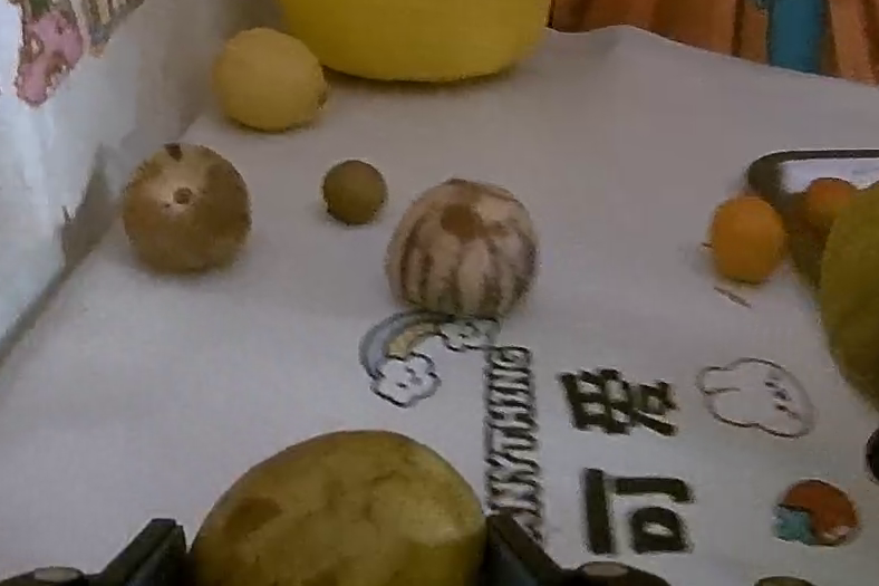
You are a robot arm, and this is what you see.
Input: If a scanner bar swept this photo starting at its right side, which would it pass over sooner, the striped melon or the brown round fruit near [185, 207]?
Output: the striped melon
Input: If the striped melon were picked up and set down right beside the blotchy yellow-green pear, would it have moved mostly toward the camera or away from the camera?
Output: toward the camera
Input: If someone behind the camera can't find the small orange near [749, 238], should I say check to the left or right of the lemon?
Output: right
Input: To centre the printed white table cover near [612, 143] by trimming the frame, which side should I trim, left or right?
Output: left
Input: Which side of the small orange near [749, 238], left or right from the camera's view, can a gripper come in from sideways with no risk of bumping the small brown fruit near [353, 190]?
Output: right
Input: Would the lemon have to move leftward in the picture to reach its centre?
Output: no
